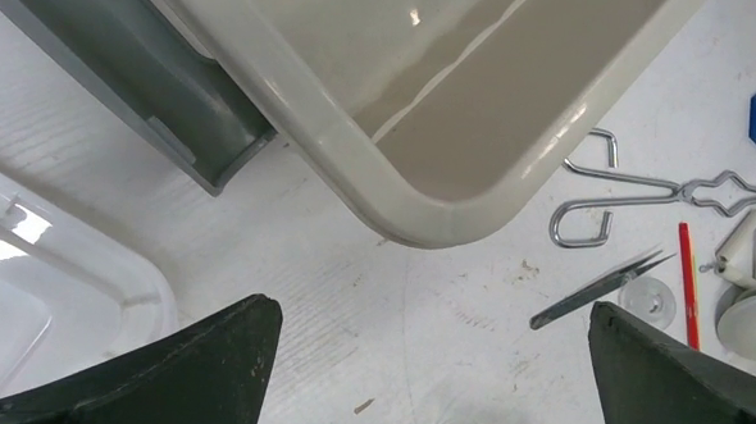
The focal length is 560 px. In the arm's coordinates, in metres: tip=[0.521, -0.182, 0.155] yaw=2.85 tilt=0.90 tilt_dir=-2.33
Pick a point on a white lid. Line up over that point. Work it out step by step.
White lid: at (36, 299)
Spot straight below the gripper: (300, 254)
Error right in the picture ≈ -0.106 m
Error up in the picture ≈ -0.012 m
Picture right, in the arm's axes = (cos(yaw), sin(yaw)) = (cos(2.85), sin(2.85)) = (-0.958, 0.287)
Picture up, in the arm's axes = (-sin(yaw), cos(yaw)) = (-0.287, -0.958)
Move = error right · picture right + error up · picture up = -0.106 · (-0.958, 0.287) + (-0.012) · (-0.287, -0.958) = (0.105, -0.019) m
New position = tip + move = (0.521, -0.182) + (0.105, -0.019) = (0.626, -0.201) m
Length of the move = √(0.105² + (-0.019)²) = 0.107 m
Lined up before moving (within 0.02 m)? 0.107 ≥ 0.02, so no
